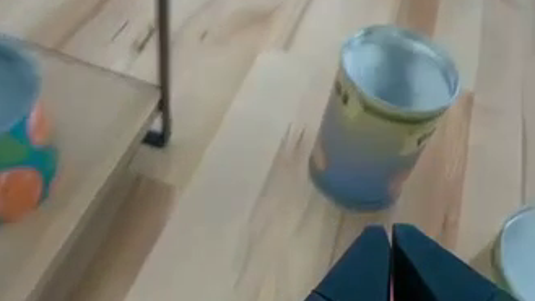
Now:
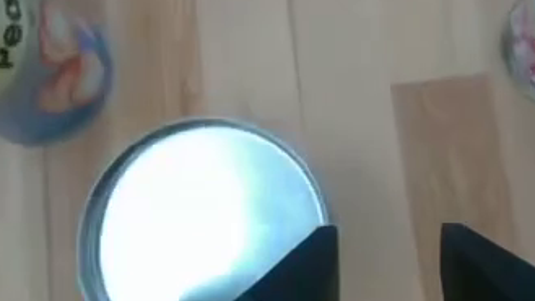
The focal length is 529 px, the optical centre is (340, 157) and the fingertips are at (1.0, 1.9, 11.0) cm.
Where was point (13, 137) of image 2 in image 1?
[343, 194]
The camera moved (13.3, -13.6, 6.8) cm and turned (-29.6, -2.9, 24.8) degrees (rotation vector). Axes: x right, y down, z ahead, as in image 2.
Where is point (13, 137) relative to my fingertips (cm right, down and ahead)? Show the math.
Match in image 1: (343, 194)
Lens distortion: small
With the camera's turn undone = (343, 194) rotated by (29.6, 2.9, -24.8) degrees = (324, -99)
Shift in x = 324 - 13 = 311 px
Pixels from centre = 324 - 340 = -16 px
Depth = (focal length × move right - pixels from centre × move ahead) / shift = (529 × 13.3 - (-16) × 6.8) / 311 = (7035.7 - (-108.8)) / 311 = 7144.5 / 311 = 23.0 cm
Right of the camera = (x - centre x) × depth / focal length = (13 - 340) × 23.0 / 529 = -14.2 cm
Down from the camera = (y - centre y) × depth / focal length = (137 - 157) × 23.0 / 529 = -0.9 cm
From the fingertips = (right, down, depth) - fingertips = (-14.2, -0.9, 23.0) - (1.0, 1.9, 11.0) = (-15.2, -2.8, 12.0) cm
Would the fingertips close on that exact spot? no
